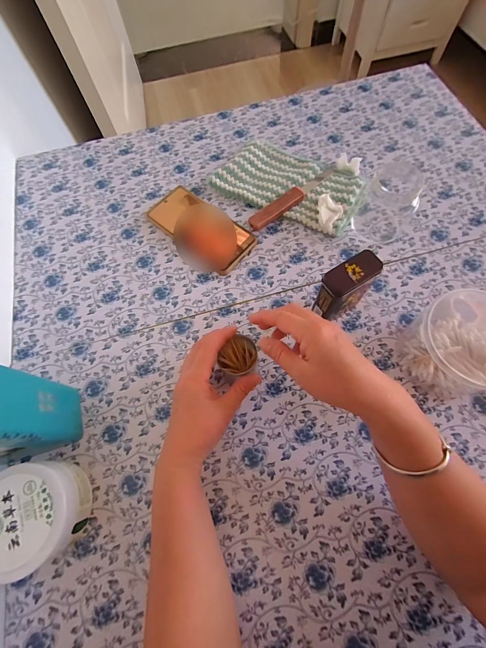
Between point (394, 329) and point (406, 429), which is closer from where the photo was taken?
point (406, 429)

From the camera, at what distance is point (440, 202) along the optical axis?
17.73 inches

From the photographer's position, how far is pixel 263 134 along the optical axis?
1.725 ft

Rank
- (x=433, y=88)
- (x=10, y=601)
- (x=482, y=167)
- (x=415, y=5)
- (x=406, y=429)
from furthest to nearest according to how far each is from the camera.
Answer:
(x=415, y=5) → (x=433, y=88) → (x=482, y=167) → (x=10, y=601) → (x=406, y=429)

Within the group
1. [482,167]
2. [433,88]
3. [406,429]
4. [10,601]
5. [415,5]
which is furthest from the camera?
[415,5]

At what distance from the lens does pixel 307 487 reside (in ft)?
1.032

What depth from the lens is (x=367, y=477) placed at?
1.034 ft

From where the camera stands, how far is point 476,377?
304 millimetres

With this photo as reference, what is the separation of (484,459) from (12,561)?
0.465 metres

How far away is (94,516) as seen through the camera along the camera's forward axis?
0.310 meters

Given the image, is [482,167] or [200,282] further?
[482,167]

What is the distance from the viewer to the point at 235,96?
1.585 m

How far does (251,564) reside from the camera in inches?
11.46

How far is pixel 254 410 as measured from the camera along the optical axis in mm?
346

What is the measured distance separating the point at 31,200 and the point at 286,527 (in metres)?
0.606

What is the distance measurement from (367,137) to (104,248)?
482mm

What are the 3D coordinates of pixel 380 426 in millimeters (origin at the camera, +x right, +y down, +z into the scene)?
(107, 80, 230)

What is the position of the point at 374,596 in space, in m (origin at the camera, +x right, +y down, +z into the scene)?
(0.124, 0.257, 0.279)

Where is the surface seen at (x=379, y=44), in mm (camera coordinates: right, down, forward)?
(657, -1349, 1422)

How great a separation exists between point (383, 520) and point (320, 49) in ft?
7.833

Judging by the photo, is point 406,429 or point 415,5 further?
point 415,5

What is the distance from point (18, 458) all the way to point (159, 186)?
1.411 ft

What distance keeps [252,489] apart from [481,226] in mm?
478
